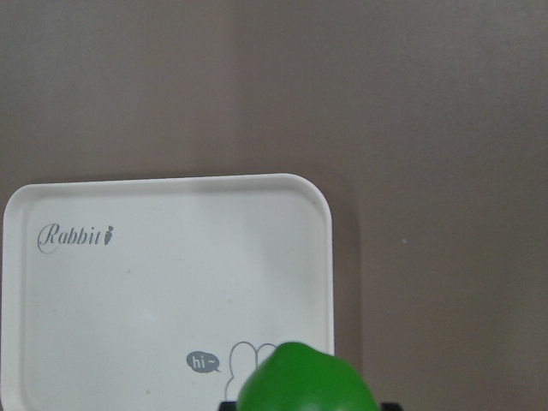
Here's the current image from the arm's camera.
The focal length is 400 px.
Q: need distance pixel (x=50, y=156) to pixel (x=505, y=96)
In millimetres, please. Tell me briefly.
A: roughly 370mm
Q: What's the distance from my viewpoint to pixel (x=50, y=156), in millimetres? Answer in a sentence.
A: It's about 364mm away.
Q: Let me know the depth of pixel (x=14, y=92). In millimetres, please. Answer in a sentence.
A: Its depth is about 384mm.
